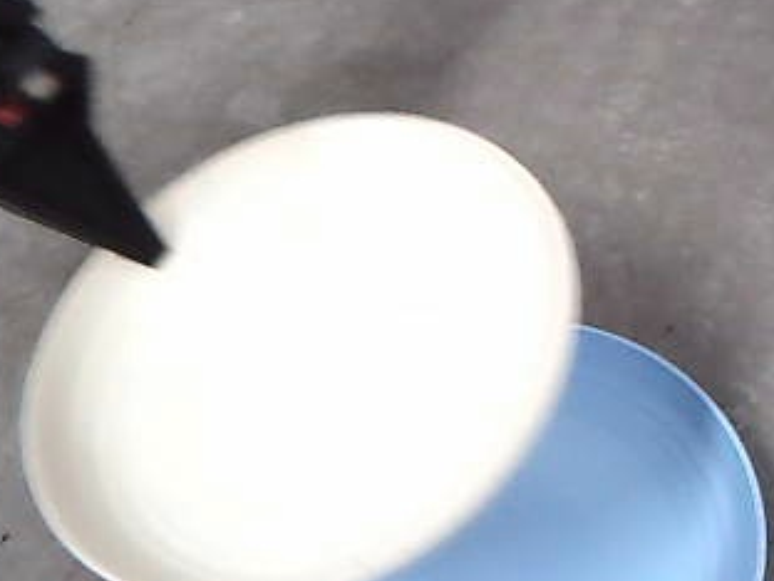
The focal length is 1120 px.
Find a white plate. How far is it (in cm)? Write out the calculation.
Pixel: (274, 413)
Endpoints: (53, 531), (550, 199)
Span in pixels = √((550 - 53)² + (531 - 199)²) = 598 px
True span ≈ 20.1 cm
Depth = focal length × true span / span in pixels = 1120 × 20.1 / 598 = 37.6 cm
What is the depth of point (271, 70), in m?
0.66
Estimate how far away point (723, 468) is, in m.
0.42
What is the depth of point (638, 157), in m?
0.55
